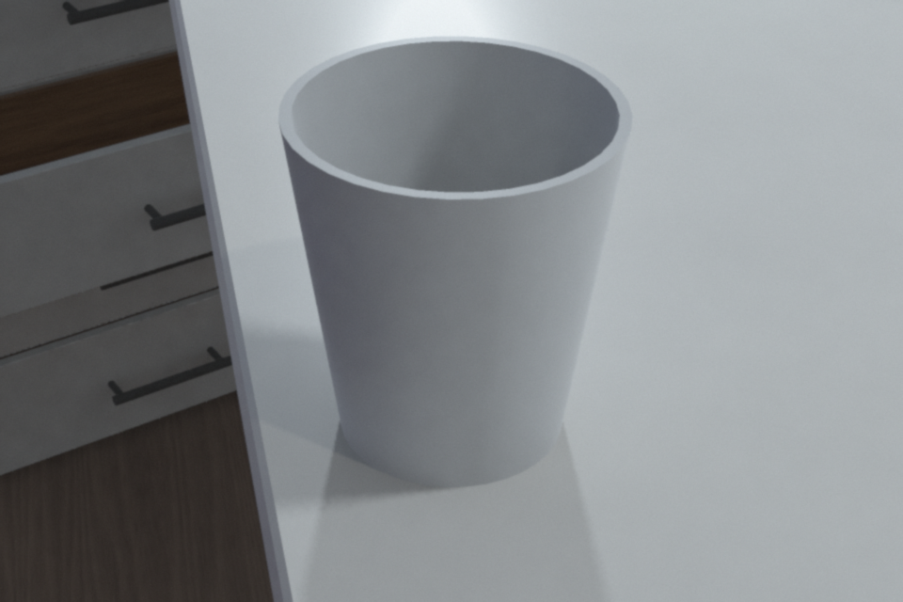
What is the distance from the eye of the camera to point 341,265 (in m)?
0.404

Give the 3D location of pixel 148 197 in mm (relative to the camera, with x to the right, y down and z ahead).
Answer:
(-273, -94, 1574)

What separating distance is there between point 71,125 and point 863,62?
1.201 meters

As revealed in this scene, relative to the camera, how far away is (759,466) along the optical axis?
0.447 metres

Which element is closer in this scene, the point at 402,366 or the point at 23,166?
the point at 402,366

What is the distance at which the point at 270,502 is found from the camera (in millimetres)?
435

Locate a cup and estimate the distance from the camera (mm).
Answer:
(459,271), 392 mm

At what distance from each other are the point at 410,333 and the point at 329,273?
0.024m

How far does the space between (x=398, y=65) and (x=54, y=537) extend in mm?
1388

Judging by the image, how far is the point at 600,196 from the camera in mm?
400

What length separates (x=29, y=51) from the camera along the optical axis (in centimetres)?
160.2

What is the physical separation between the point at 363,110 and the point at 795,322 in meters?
0.145

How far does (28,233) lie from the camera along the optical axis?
4.992ft

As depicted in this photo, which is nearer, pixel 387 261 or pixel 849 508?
pixel 387 261

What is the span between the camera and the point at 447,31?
66.6 centimetres

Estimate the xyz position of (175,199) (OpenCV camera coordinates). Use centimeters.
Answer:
(-25.1, -9.2, 159.2)

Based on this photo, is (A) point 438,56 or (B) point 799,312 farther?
(B) point 799,312

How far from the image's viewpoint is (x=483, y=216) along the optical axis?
38.2cm
